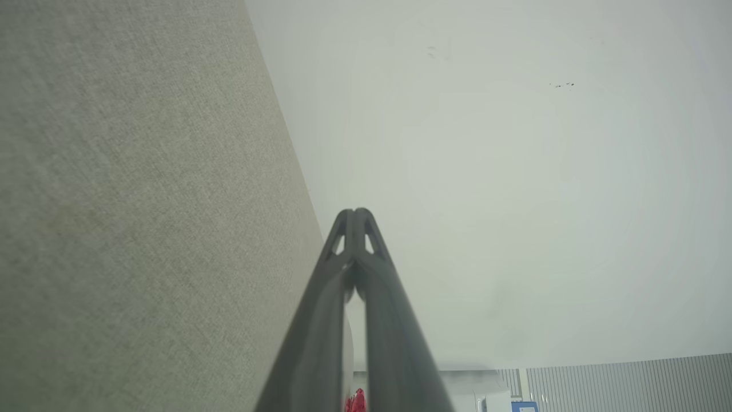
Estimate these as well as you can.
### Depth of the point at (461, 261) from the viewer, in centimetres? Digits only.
80.3

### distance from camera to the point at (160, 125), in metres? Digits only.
0.177

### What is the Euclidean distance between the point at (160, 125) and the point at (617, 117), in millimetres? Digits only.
751

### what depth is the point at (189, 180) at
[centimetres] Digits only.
19.6

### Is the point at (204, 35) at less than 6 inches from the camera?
no

